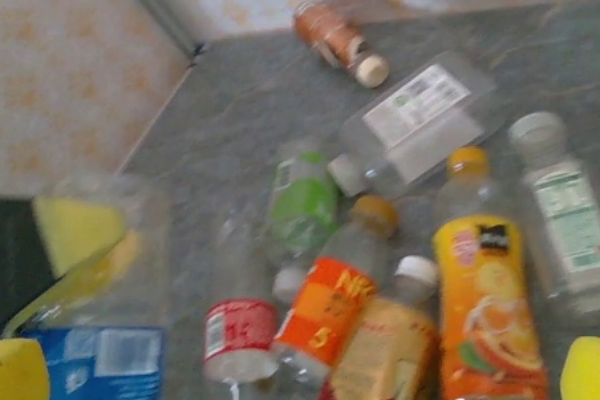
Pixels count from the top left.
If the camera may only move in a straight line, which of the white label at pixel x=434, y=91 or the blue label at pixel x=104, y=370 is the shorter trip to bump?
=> The blue label.
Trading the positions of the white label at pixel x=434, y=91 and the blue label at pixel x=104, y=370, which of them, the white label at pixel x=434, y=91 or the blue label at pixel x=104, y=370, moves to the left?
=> The white label.
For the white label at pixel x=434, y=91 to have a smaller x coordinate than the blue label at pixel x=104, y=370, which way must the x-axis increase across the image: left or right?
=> Left.
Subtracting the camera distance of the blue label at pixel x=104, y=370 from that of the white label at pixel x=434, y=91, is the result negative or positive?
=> Positive.
